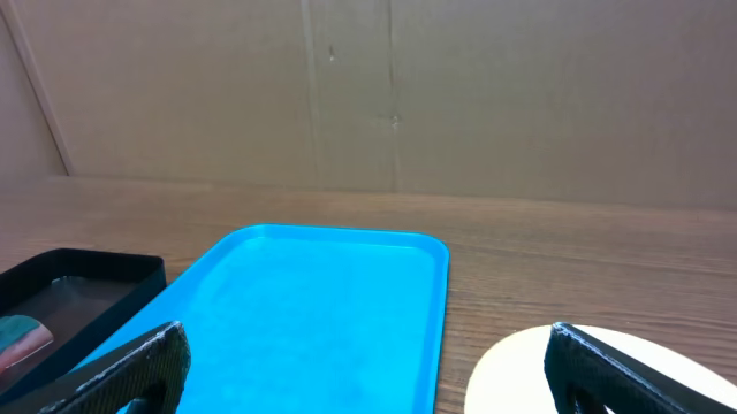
Could you estimate how far point (190, 101) is from the camera? Answer: 28.1 inches
which one is more distant point (480, 235) or point (469, 163) Answer: Point (469, 163)
Please determine how far apart point (190, 101) and point (625, 28) are. Answer: 28.0 inches
Is it point (394, 138) or point (625, 28) that's closer to the camera? Answer: Point (625, 28)
What distance is point (139, 45) from the camera at? Answer: 27.6 inches
Does point (229, 47) sit beyond the 50 inches mark from the camera? (yes/no) Answer: No
Work out how far point (480, 235) is from point (394, 138). Answer: 8.7 inches
